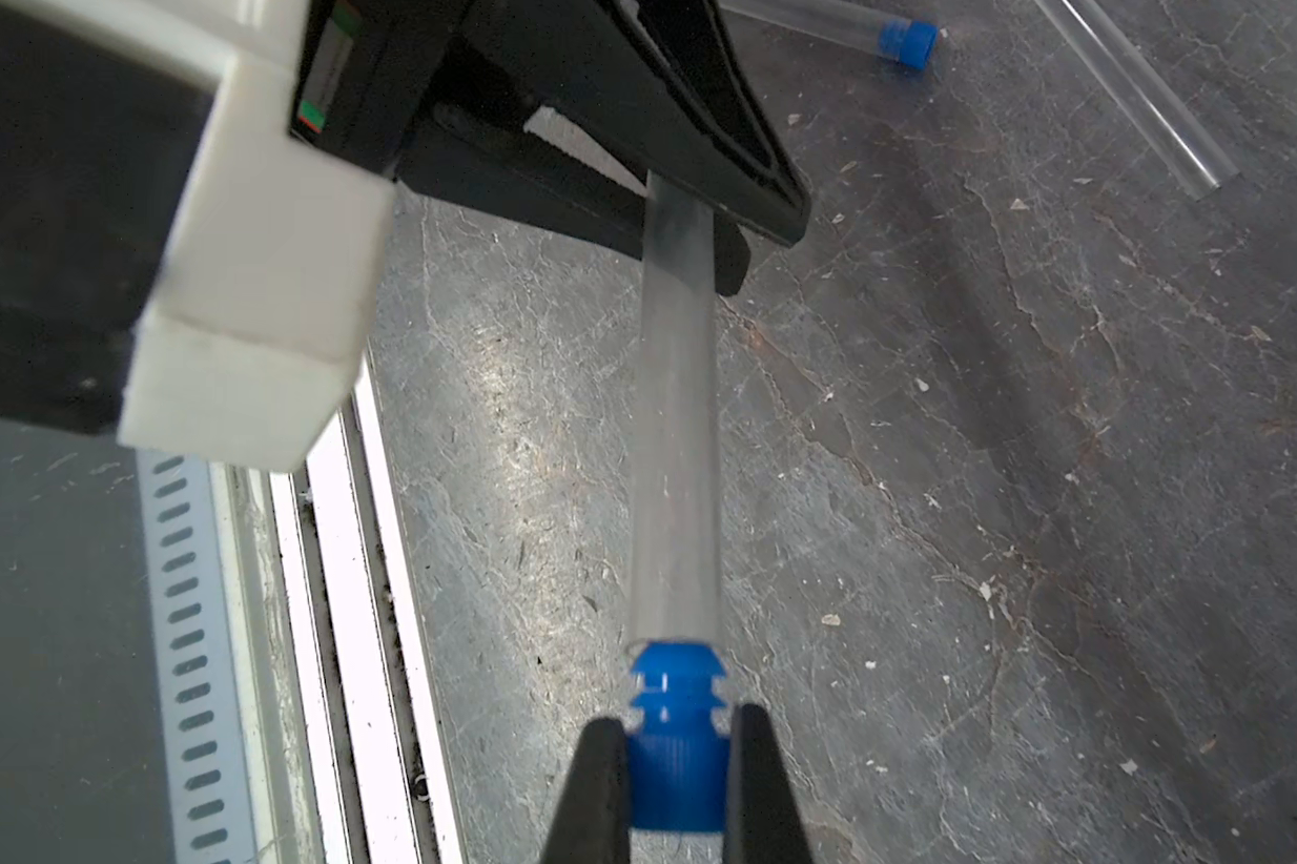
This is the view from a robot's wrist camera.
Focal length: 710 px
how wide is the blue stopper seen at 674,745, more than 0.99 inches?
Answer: No.
